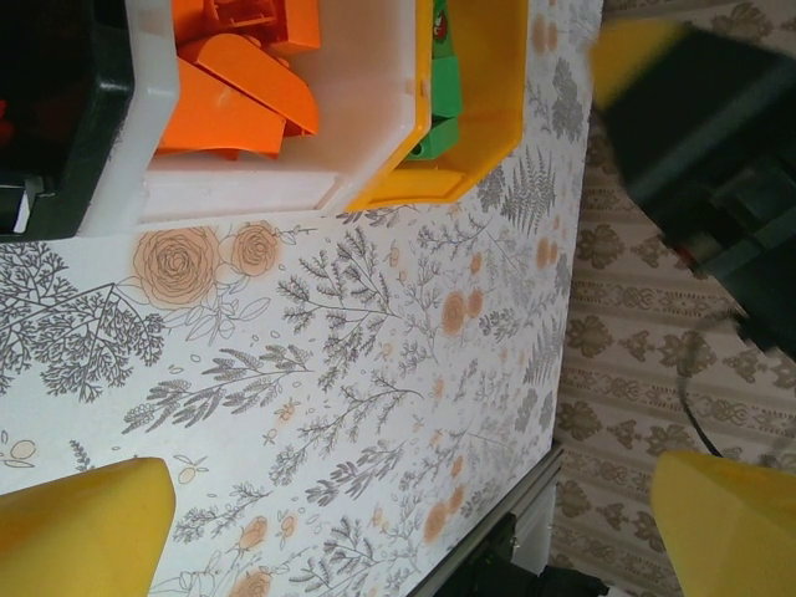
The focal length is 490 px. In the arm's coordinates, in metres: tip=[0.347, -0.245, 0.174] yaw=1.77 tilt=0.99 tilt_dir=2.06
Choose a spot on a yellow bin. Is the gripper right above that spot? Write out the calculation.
Yellow bin: pixel (488, 30)
Going straight down, the gripper lands at: (65, 348)
Error right in the image ≈ 0.229 m
Error up in the image ≈ 0.154 m
Image right, in the arm's axes = (cos(yaw), sin(yaw)) = (cos(1.77), sin(1.77)) = (-0.198, 0.980)
Image up, in the arm's axes = (-sin(yaw), cos(yaw)) = (-0.980, -0.198)
Move = error right * image right + error up * image up = 0.229 * (-0.198, 0.980) + 0.154 * (-0.980, -0.198) = (-0.196, 0.194) m
Goal = tip + move = (0.347, -0.245) + (-0.196, 0.194) = (0.151, -0.051) m
Length of the move = sqrt((-0.196)^2 + 0.194^2) = 0.276 m
Lined up (within 0.02 m)? 0.276 >= 0.02, so no
